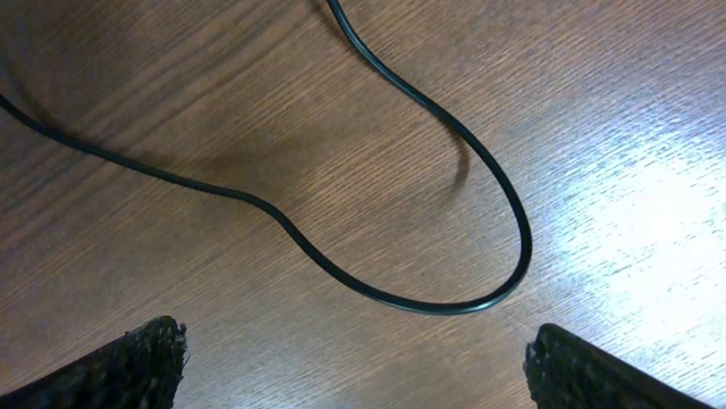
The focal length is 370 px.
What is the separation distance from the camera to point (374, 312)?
0.688 feet

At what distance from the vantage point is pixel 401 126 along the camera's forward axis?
18.8 cm

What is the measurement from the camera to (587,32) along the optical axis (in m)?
0.17

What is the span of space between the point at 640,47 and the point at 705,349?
6.50 inches

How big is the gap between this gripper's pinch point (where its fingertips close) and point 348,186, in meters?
0.11

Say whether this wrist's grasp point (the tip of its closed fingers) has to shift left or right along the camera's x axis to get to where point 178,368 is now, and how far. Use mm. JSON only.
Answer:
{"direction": "left", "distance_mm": 47}

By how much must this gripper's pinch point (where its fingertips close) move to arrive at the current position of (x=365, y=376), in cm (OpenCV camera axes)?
(0.4, 6.8, 12.3)

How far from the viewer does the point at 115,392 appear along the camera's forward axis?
0.231ft

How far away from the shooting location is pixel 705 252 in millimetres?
189

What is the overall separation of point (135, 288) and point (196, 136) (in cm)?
10.0

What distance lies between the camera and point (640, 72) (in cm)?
17.5

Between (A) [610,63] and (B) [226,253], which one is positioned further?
(B) [226,253]

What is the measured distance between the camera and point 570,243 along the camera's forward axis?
193 millimetres

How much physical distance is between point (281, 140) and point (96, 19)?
115 millimetres

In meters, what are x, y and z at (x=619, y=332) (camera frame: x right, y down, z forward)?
(0.143, 0.071, 0.201)

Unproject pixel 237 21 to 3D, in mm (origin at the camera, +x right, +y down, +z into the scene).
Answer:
(-62, -92, 185)

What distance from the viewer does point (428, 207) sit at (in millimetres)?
195

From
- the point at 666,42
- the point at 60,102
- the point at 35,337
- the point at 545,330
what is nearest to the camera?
the point at 545,330

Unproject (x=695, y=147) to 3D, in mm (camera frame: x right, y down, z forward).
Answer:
(165, -28, 179)

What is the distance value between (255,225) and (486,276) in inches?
5.10

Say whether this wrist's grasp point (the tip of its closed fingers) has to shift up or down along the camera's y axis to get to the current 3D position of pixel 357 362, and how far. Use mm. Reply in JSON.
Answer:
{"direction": "down", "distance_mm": 59}

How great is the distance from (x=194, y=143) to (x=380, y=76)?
10.5 centimetres

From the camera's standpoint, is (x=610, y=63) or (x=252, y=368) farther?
(x=252, y=368)

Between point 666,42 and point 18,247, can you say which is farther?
point 18,247

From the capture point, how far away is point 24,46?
19.6 centimetres

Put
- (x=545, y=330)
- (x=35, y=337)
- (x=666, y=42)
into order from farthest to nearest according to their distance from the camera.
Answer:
(x=35, y=337), (x=666, y=42), (x=545, y=330)

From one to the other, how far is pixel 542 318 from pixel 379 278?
0.09 metres
